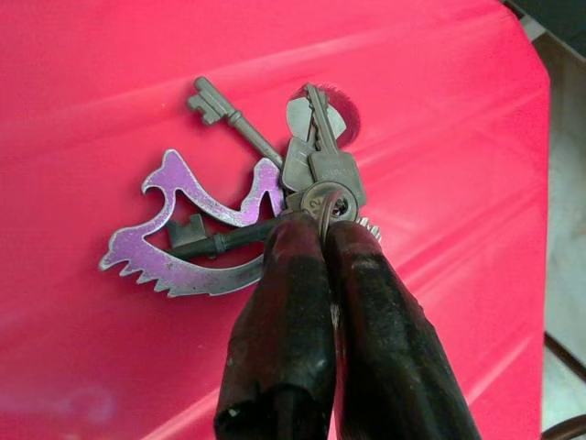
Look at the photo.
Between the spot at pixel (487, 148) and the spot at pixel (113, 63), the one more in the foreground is the spot at pixel (113, 63).
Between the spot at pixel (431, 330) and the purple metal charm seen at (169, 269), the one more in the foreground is the spot at pixel (431, 330).
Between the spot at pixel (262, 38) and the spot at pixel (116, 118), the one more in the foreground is the spot at pixel (116, 118).
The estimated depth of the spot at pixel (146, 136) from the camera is 12 centimetres.
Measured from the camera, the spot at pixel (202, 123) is 12 centimetres away.
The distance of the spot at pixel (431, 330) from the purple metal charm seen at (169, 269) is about 7 centimetres.
